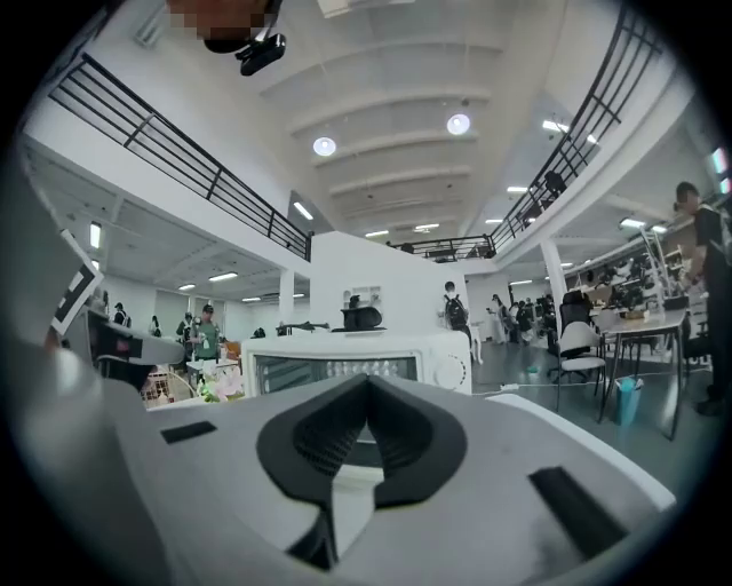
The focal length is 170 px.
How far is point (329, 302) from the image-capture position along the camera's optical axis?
175.89 inches

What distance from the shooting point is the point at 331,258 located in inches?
188.81

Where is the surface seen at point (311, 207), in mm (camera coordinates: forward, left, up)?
(5743, 1988, 2878)

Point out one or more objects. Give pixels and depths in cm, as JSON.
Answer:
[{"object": "round knob", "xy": [450, 370], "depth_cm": 22.0}]

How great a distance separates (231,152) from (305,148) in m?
2.86

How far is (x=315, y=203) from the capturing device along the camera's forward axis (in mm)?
5643

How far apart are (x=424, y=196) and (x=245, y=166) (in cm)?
681.4

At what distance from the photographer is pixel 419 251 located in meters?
6.49

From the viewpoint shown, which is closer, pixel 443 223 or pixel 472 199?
pixel 472 199

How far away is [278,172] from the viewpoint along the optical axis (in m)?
3.94

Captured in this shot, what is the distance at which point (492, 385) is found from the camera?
2.06m

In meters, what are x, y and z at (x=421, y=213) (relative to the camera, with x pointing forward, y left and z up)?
(8.055, -2.737, 3.717)

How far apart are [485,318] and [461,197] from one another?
550.9 centimetres

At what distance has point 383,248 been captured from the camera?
453.9cm

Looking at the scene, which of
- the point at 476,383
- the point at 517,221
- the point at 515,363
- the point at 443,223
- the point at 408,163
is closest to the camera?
the point at 476,383

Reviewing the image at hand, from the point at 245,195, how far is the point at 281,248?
144.8 centimetres

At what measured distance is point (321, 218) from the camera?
639.2 cm

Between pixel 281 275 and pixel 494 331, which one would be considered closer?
pixel 281 275
